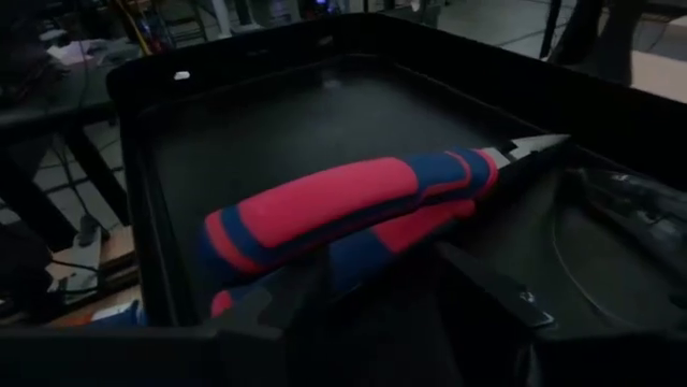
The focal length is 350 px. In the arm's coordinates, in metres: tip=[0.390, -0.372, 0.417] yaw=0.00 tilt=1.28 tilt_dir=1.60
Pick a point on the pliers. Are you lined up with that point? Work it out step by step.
Pliers: at (344, 210)
Spot straight below the gripper: (379, 254)
Gap right in the picture ≈ -0.009 m
Gap up in the picture ≈ -0.003 m
Picture right, in the arm's axes = (cos(yaw), sin(yaw)) = (cos(0.00), sin(0.00)) = (1.000, 0.000)
Picture up, in the arm's axes = (-sin(yaw), cos(yaw)) = (0.000, 1.000)
Move = gap right × picture right + gap up × picture up = -0.009 × (1.000, 0.000) + (-0.003) × (0.000, 1.000) = (-0.009, -0.003) m
New position = tip + move = (0.390, -0.372) + (-0.009, -0.003) = (0.381, -0.375) m
Distance to move = √((-0.009)² + (-0.003)²) = 0.009 m
Lined up (within 0.02 m)? 0.009 < 0.02, so yes
